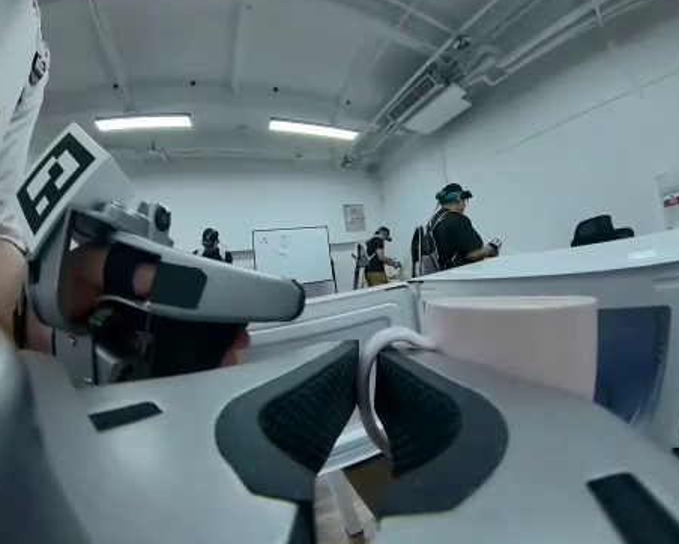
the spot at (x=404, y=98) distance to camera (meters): 2.22
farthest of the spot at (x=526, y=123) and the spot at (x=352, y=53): spot at (x=352, y=53)
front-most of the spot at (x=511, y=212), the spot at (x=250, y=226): spot at (x=511, y=212)
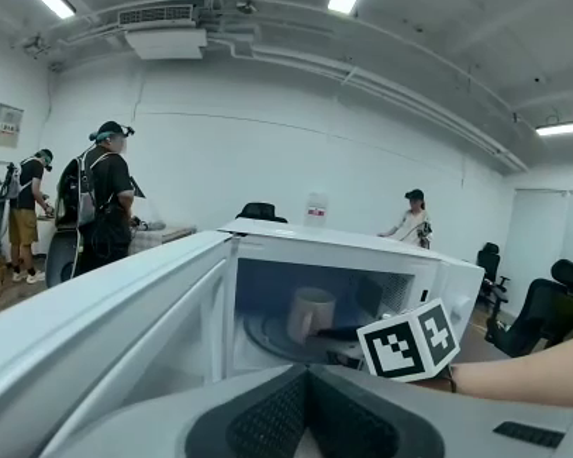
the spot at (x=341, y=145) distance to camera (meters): 2.70
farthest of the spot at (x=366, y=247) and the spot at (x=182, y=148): spot at (x=182, y=148)
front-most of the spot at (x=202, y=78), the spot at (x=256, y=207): spot at (x=256, y=207)
